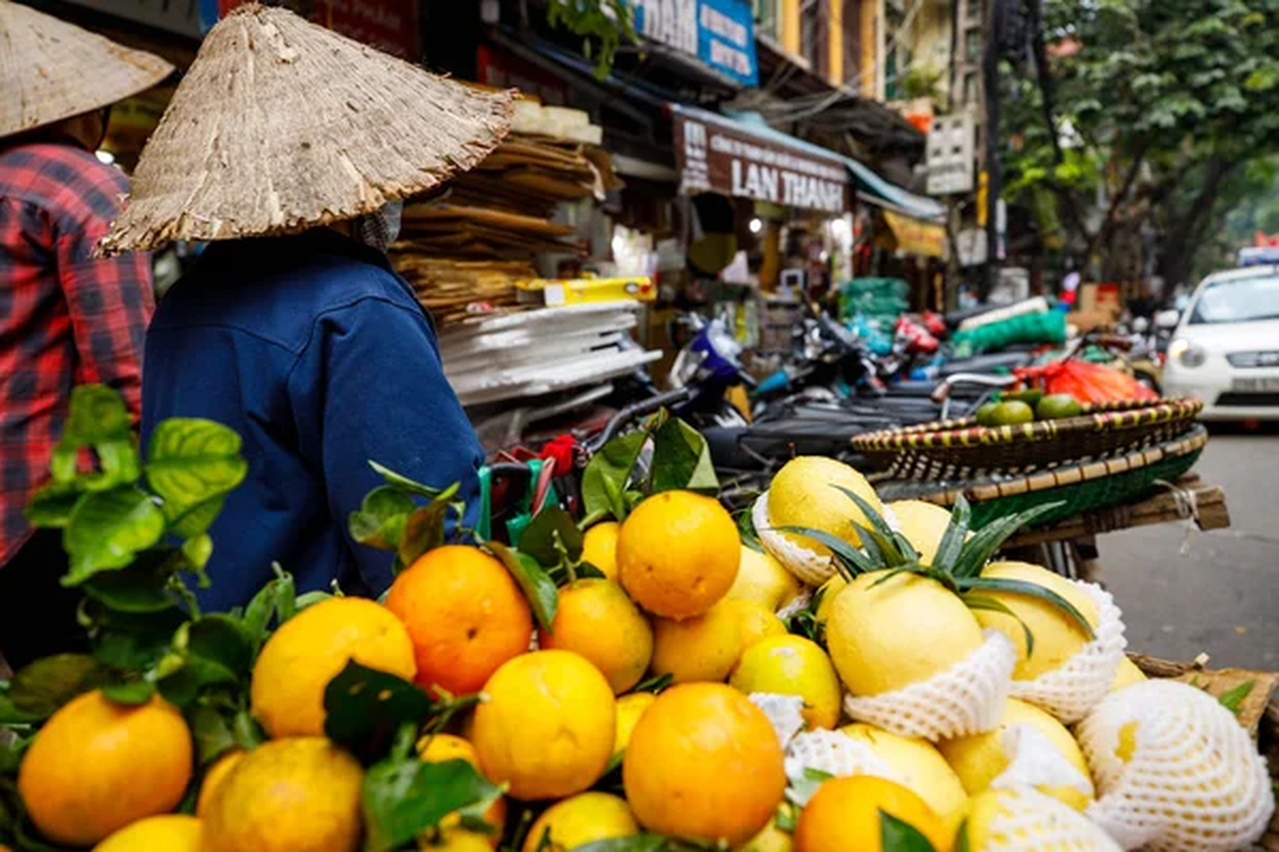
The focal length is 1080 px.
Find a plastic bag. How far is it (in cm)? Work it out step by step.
Location: (1086, 382)
Edges: (1015, 371), (1158, 395)
Size in the image = sqrt((1158 - 1015)**2 + (395 - 371)**2) = 145 px
Physical size ~ 29.7 cm
Depth = focal length * physical size / size in the image = 1080 * 29.7 / 145 = 221.2 cm
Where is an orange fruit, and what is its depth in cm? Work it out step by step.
Location: (103, 767)
Edges: (24, 801), (188, 731)
Size in the image = sqrt((188 - 24)**2 + (801 - 731)**2) = 178 px
Physical size ~ 9.5 cm
Depth = focal length * physical size / size in the image = 1080 * 9.5 / 178 = 57.6 cm
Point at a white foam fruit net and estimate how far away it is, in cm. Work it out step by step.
Location: (947, 697)
Edges: (857, 721), (1011, 674)
Size in the image = sqrt((1011 - 857)**2 + (721 - 674)**2) = 161 px
Physical size ~ 10.0 cm
Depth = focal length * physical size / size in the image = 1080 * 10.0 / 161 = 67.1 cm
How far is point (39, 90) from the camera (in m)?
1.219
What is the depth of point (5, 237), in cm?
113.1
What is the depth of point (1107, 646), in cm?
72.6
